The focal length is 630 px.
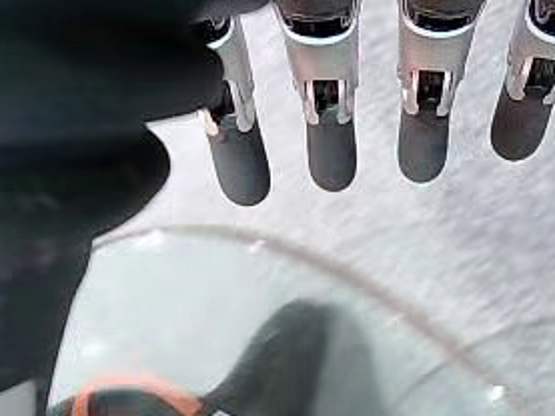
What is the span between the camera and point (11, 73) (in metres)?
0.045

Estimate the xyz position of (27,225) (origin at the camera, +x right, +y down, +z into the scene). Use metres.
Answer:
(-0.018, 0.002, 0.051)

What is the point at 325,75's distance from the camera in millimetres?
147

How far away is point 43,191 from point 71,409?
37.7 cm

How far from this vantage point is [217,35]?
0.097 metres

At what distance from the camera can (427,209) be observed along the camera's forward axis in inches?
26.04

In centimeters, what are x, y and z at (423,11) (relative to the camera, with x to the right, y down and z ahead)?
(2.6, -3.5, 11.8)

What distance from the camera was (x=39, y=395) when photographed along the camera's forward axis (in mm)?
63

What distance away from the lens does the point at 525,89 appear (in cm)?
14.3

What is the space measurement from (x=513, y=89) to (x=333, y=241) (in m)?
0.578

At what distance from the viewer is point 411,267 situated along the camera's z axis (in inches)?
26.64

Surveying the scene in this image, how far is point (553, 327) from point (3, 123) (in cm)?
64.6

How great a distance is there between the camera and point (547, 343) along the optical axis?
0.609m

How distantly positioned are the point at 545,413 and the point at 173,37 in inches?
26.40

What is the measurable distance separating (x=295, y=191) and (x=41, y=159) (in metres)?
0.691

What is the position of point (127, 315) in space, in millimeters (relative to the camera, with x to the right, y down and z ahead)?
(-85, 62, 368)

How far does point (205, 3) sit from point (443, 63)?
10.1cm

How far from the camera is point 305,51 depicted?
13.6cm
